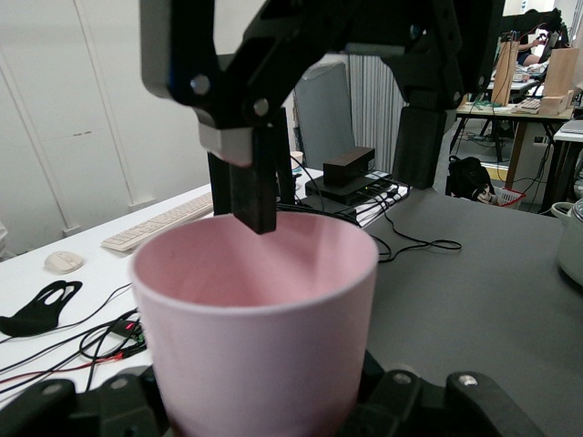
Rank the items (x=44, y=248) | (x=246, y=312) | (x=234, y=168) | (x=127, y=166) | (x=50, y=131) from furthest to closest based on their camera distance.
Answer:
(x=127, y=166) → (x=50, y=131) → (x=44, y=248) → (x=234, y=168) → (x=246, y=312)

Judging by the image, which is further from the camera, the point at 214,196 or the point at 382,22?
the point at 214,196

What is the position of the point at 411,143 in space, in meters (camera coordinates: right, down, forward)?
(0.078, -0.053, 0.236)

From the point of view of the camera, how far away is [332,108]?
2.382m

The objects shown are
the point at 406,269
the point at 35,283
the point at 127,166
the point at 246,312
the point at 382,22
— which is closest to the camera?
the point at 246,312

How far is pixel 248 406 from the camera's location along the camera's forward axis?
0.082 m

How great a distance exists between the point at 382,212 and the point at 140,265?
39.19 inches

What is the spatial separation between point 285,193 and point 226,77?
86.5 centimetres

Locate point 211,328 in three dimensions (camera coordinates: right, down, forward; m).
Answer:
(-0.017, 0.022, 0.074)

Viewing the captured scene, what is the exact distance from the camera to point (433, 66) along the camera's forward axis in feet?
0.643

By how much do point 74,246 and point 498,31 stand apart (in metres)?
1.121

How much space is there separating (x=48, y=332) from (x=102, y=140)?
64.68 inches

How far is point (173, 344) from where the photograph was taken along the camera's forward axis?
0.263 ft

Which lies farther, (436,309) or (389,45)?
(436,309)

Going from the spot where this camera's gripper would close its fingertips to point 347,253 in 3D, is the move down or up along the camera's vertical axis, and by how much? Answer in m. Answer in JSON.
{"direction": "up", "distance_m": 0.052}

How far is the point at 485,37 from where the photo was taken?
20.9 cm

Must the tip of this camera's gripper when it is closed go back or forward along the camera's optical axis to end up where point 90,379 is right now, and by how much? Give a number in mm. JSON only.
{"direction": "forward", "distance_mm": 414}

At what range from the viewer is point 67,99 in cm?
184.6

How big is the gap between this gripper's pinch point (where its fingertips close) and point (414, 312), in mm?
558

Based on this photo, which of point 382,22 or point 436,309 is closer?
point 382,22

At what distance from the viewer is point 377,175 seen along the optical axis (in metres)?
1.215

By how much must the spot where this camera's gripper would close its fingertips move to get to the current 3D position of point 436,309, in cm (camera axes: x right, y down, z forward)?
(27.9, 10.2, 49.9)

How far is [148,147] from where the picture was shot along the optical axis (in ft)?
7.385

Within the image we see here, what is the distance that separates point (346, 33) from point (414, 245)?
0.787m

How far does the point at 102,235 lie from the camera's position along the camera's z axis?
3.491ft

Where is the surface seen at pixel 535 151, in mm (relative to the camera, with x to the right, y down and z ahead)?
(1662, -489, 2416)

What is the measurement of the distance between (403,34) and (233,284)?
0.147 metres
